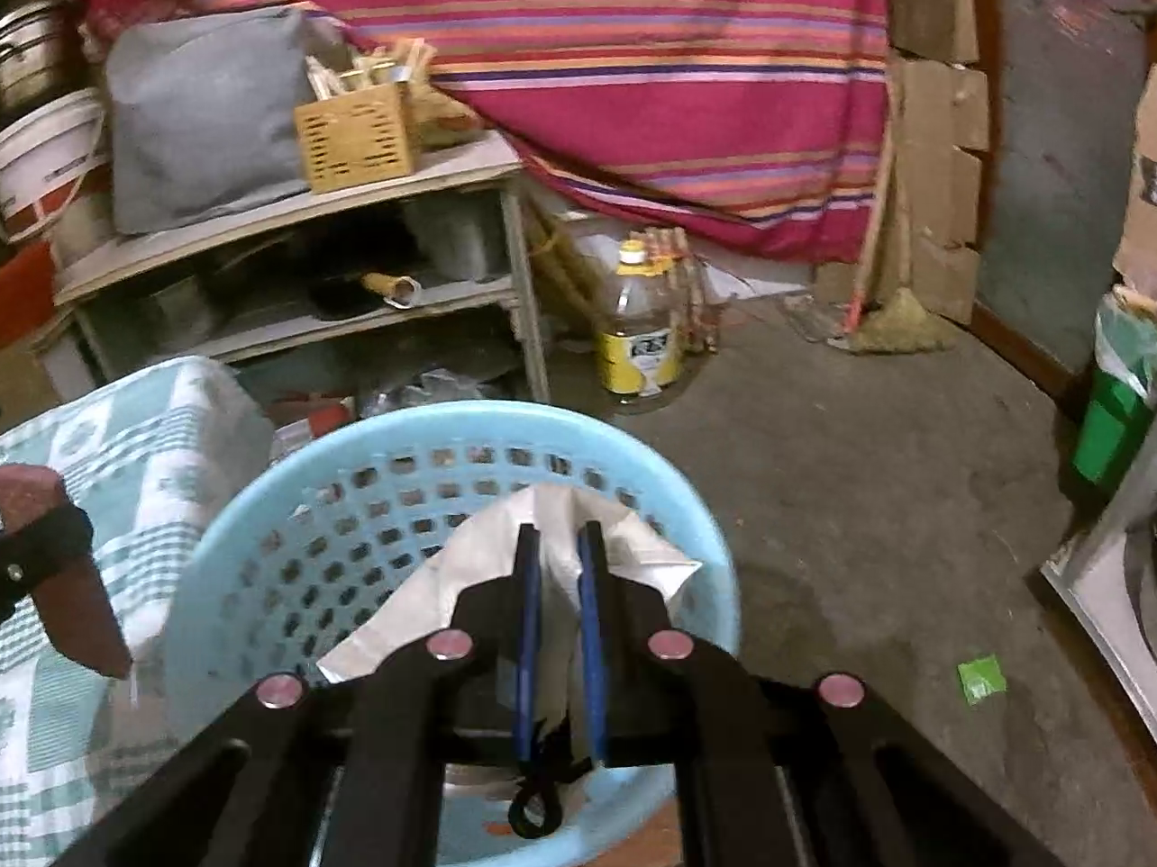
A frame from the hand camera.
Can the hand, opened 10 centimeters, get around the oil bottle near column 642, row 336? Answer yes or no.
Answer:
No.
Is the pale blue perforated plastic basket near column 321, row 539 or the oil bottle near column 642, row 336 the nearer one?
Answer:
The pale blue perforated plastic basket.
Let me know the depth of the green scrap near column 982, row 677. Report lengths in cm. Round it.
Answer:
53 centimeters.
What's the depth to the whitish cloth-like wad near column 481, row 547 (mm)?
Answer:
142 millimeters.
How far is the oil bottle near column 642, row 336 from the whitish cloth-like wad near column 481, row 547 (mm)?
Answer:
914 millimeters.
